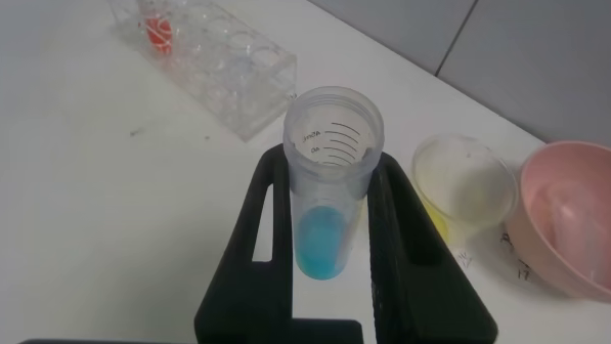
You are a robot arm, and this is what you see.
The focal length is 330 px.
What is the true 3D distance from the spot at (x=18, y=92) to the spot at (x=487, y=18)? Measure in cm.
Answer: 55.8 cm
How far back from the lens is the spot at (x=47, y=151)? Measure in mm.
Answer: Approximately 352 mm.
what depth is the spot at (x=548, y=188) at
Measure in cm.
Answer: Its depth is about 34.8 cm.
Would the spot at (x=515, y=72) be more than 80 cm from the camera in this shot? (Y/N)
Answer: N
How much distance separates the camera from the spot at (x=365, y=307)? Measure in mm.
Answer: About 295 mm.
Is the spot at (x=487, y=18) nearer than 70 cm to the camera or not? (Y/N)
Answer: Y
